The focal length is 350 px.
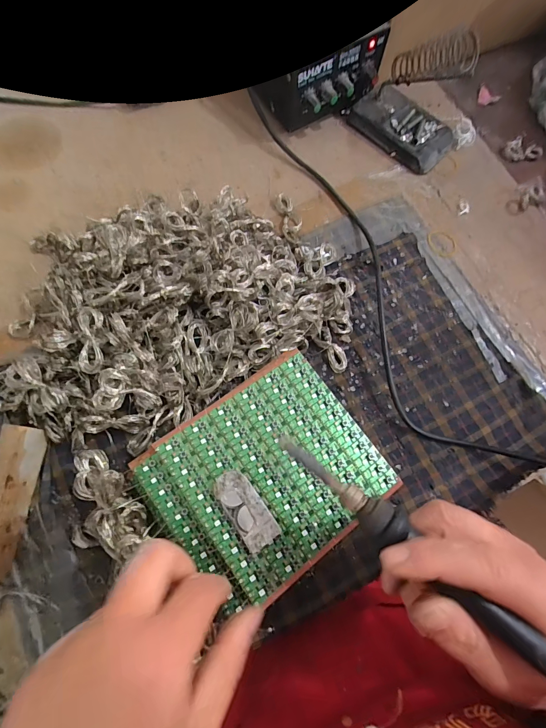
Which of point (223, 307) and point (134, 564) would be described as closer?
point (134, 564)

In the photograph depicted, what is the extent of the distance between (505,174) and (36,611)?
57.8cm

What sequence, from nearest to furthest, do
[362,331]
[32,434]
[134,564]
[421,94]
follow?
[134,564], [32,434], [362,331], [421,94]

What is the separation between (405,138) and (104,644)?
1.553 ft

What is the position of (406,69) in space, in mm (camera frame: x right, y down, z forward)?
(132, -291, 348)

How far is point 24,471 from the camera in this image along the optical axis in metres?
0.26

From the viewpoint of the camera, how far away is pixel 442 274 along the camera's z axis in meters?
0.34

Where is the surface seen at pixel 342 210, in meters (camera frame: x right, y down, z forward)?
(0.071, -0.157, 0.360)

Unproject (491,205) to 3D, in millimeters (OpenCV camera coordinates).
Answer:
(229, -166, 371)

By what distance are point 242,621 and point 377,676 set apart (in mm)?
152

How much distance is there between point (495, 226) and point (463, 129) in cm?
11.8

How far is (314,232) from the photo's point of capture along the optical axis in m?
0.35

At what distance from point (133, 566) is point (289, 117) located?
1.376 ft

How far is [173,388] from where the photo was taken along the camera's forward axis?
0.28m

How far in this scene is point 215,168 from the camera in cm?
36.9

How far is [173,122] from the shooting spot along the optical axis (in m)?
0.38

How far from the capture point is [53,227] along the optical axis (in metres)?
0.34

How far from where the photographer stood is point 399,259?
1.132ft

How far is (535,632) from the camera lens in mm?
154

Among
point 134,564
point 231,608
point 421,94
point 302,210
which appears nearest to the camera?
point 134,564

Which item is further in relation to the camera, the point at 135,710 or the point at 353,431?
the point at 353,431

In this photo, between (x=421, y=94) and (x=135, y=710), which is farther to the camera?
(x=421, y=94)

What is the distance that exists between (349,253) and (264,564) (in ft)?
0.90
